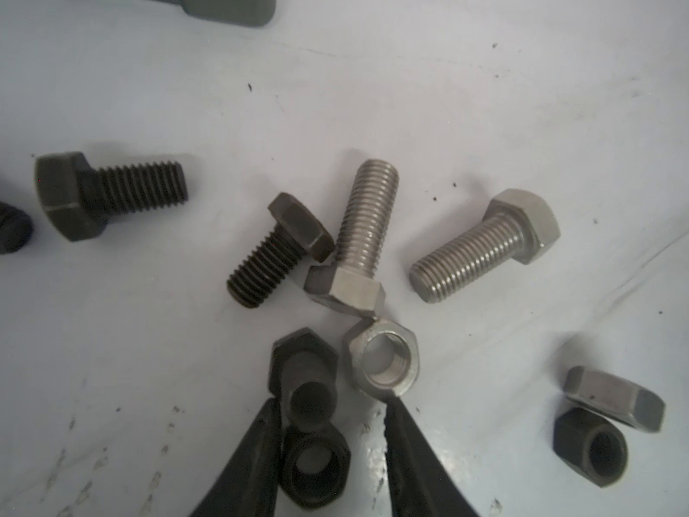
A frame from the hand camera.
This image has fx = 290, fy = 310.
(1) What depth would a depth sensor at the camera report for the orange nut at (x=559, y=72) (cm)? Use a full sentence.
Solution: I don't see any orange nut in this image.
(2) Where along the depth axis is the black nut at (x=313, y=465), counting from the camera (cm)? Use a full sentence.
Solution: The range from the camera to the black nut at (x=313, y=465) is 9.8 centimeters.
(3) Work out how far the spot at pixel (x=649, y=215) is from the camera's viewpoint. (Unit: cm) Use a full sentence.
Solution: The estimated depth of the spot at pixel (x=649, y=215) from the camera is 14.2 centimeters.
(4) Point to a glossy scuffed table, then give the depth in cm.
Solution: (x=552, y=89), 13.6 centimeters
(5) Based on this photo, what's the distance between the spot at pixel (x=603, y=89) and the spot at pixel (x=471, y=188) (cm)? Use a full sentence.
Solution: The Euclidean distance from the spot at pixel (x=603, y=89) to the spot at pixel (x=471, y=188) measures 9.0 centimeters.
